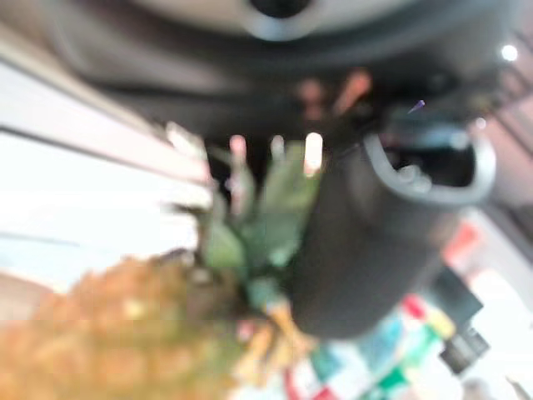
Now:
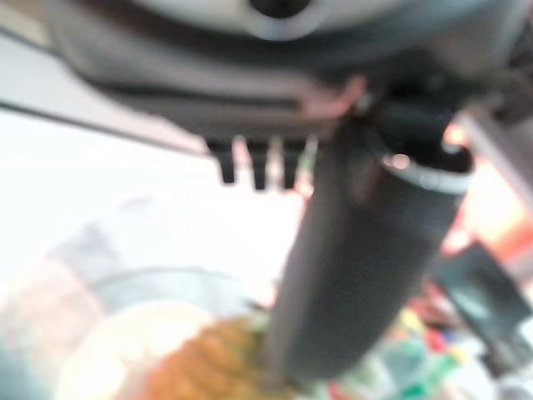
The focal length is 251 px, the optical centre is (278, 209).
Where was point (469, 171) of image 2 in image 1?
on the gripper
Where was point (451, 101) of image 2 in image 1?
on the gripper
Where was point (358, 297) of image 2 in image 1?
on the gripper
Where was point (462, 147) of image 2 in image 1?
on the gripper
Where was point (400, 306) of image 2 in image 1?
on the gripper
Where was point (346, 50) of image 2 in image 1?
on the gripper
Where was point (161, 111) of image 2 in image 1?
on the gripper
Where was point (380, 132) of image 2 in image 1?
on the gripper
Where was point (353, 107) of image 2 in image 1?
on the gripper
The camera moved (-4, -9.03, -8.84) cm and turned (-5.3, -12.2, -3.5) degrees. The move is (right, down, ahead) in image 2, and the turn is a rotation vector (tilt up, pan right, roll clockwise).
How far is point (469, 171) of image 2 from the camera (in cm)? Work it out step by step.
Match in image 1: it moves with the camera, so can't triangulate
Estimated depth ≈ 5.1 cm
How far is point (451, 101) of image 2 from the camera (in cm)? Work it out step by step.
Match in image 1: it moves with the camera, so can't triangulate
Estimated depth ≈ 5.3 cm
